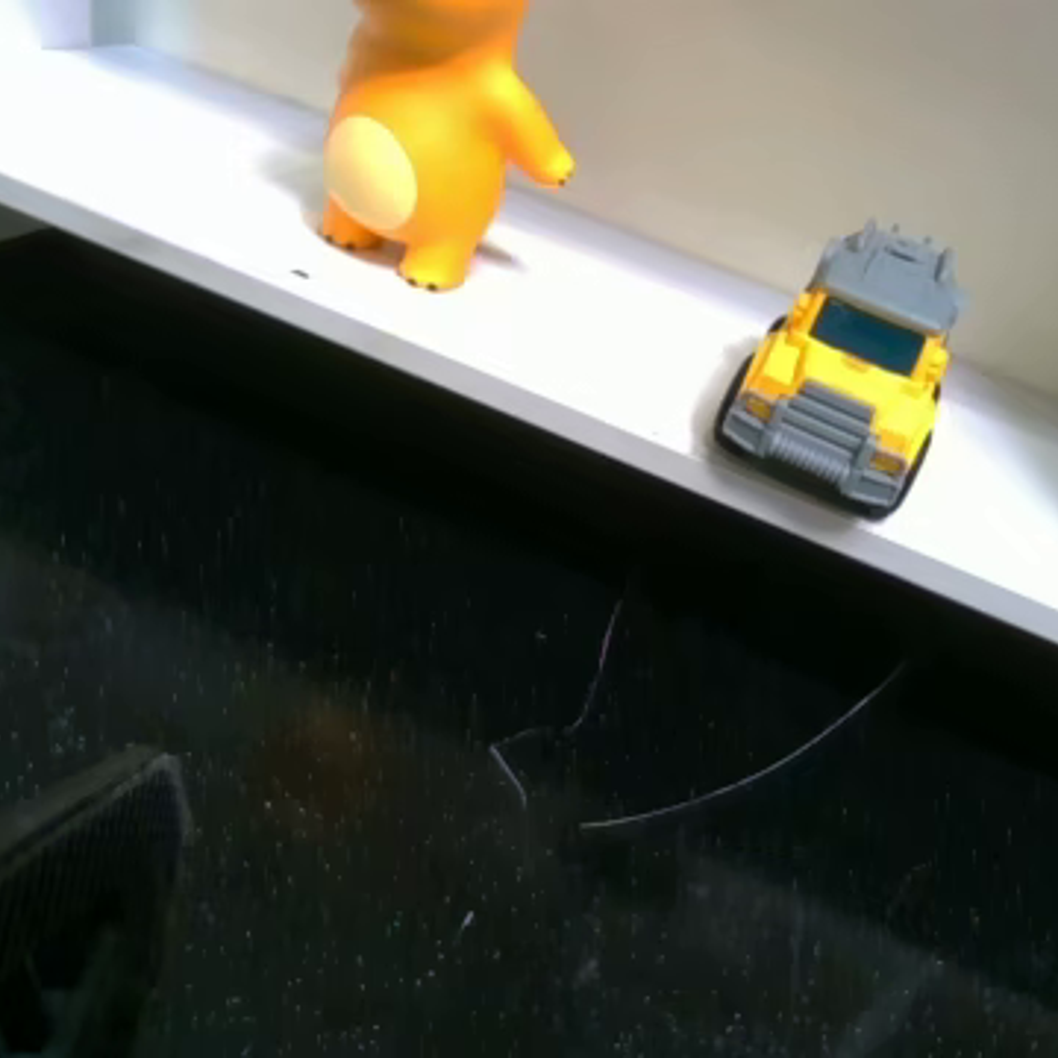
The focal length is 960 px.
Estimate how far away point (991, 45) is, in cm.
38.9
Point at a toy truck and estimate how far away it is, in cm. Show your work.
Location: (830, 407)
Edges: (779, 320), (938, 398)
Span in pixels = sqrt((938 - 779)^2 + (398 - 320)^2) = 177 px
True span: about 5.3 cm
Distance = focal length * true span / span in pixels = 960 * 5.3 / 177 = 28.7 cm
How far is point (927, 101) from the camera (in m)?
0.406
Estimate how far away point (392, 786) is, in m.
0.286
